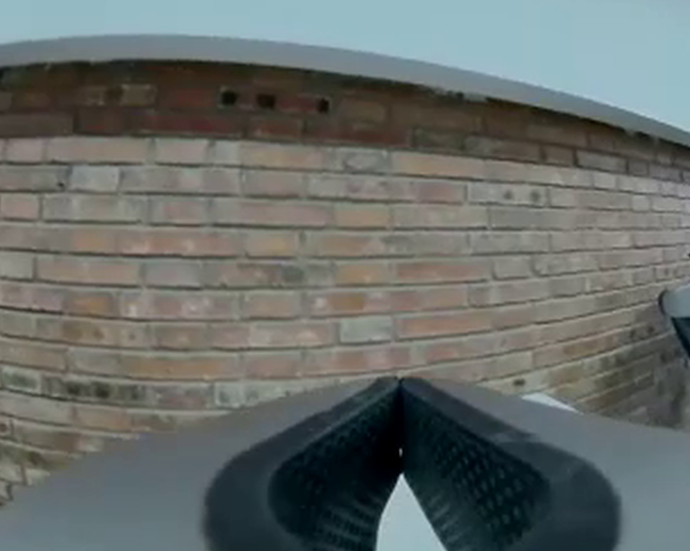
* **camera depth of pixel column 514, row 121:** 71.8 centimeters
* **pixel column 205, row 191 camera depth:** 63.3 centimeters
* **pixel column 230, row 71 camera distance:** 61.5 centimeters
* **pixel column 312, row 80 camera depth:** 64.2 centimeters
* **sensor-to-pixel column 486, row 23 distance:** 54.6 centimeters
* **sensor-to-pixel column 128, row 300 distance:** 62.4 centimeters
